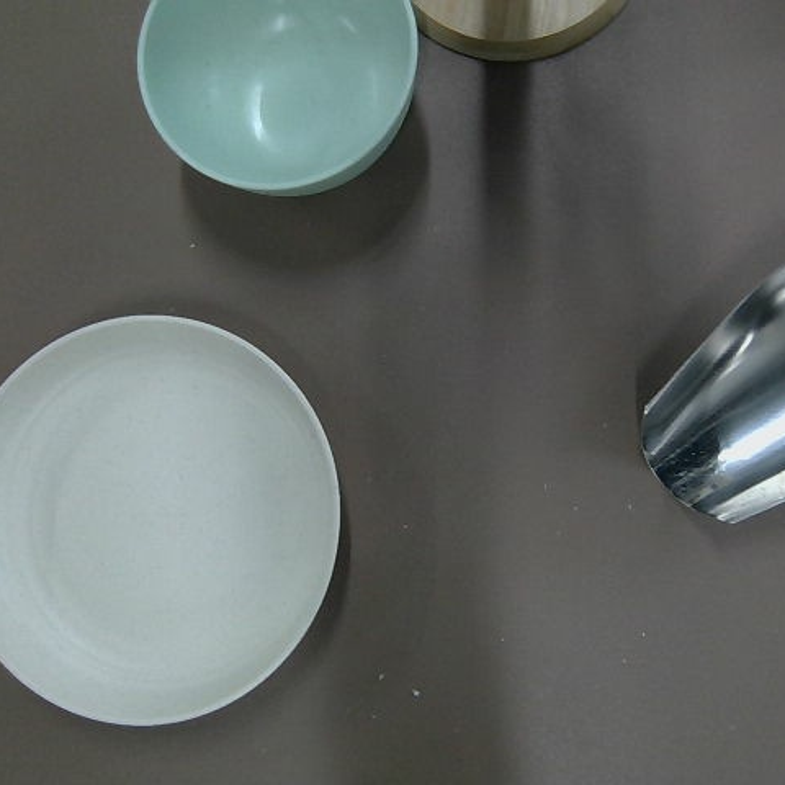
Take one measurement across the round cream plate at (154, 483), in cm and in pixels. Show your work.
Actual size ~ 20.3 cm
Edge pixels: (153, 316), (153, 723)
Size in the image = 723 - 316 = 407 px
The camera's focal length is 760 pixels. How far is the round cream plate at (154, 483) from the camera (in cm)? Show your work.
Distance from the camera = focal length * actual size / size in the image = 760 * 20.3 / 407 = 37.9 cm
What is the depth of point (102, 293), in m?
0.41
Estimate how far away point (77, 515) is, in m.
0.40
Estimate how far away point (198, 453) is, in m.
0.40
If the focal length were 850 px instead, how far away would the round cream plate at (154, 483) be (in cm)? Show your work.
Distance from the camera = focal length * actual size / size in the image = 850 * 20.3 / 407 = 42.4 cm
